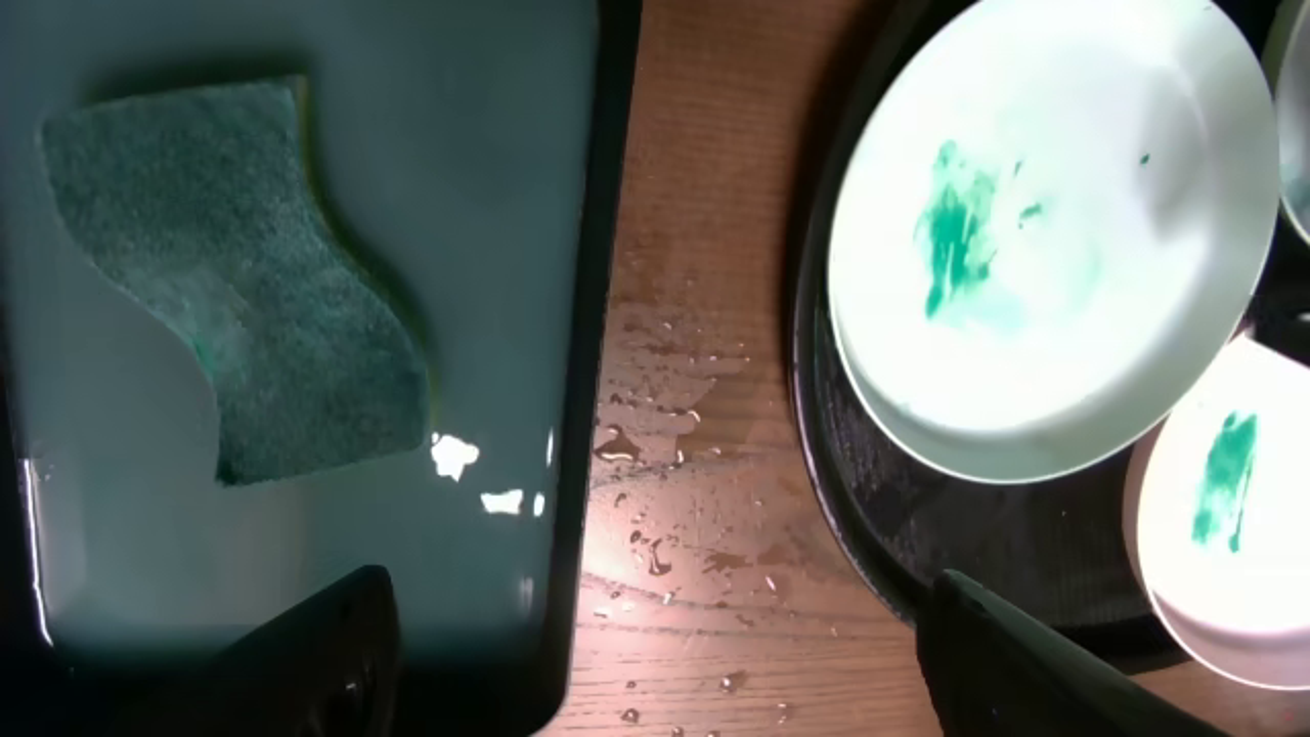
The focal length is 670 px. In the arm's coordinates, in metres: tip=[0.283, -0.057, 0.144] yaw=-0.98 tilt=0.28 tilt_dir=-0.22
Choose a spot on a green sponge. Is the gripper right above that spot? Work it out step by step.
Green sponge: at (175, 166)
Where the gripper would land: (570, 358)
Error right in the image: about -0.106 m
Error up in the image: about 0.063 m
Image right, in the arm's axes = (cos(yaw), sin(yaw)) = (cos(-0.98), sin(-0.98)) = (0.557, -0.830)
Image up, in the arm's axes = (-sin(yaw), cos(yaw)) = (0.830, 0.557)
Move = error right * image right + error up * image up = -0.106 * (0.557, -0.830) + 0.063 * (0.830, 0.557) = (-0.007, 0.123) m
New position = tip + move = (0.283, -0.057) + (-0.007, 0.123) = (0.276, 0.066) m
Length of the move = sqrt((-0.007)^2 + 0.123^2) = 0.123 m
Lined up (within 0.02 m)? 0.123 >= 0.02, so no
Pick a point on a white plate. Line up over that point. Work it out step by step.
White plate: at (1053, 224)
Where the gripper would land: (570, 358)
Error right in the image: about 0.187 m
Error up in the image: about 0.048 m
Image right, in the arm's axes = (cos(yaw), sin(yaw)) = (cos(-0.98), sin(-0.98)) = (0.557, -0.830)
Image up, in the arm's axes = (-sin(yaw), cos(yaw)) = (0.830, 0.557)
Move = error right * image right + error up * image up = 0.187 * (0.557, -0.830) + 0.048 * (0.830, 0.557) = (0.144, -0.128) m
New position = tip + move = (0.283, -0.057) + (0.144, -0.128) = (0.427, -0.185) m
Length of the move = sqrt(0.144^2 + (-0.128)^2) = 0.193 m
Already lined up (within 0.02 m)? 0.193 >= 0.02, so no
